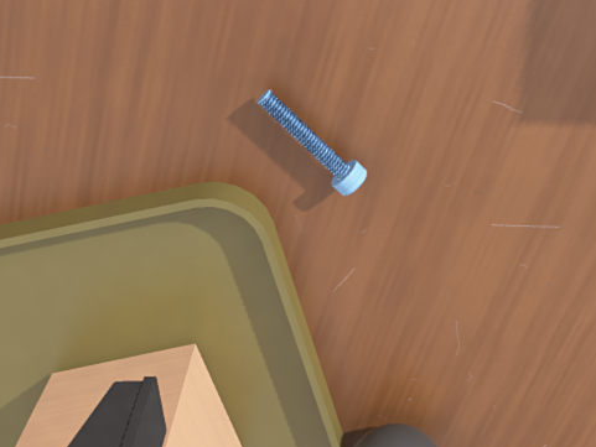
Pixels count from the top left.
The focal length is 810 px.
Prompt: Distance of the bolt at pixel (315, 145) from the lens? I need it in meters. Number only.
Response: 0.261

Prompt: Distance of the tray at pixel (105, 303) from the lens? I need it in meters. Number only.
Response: 0.303

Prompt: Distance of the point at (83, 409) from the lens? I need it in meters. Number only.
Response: 0.293

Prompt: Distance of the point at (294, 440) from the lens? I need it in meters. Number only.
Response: 0.331

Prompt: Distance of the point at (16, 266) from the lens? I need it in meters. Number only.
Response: 0.298

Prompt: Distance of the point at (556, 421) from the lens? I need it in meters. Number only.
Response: 0.322

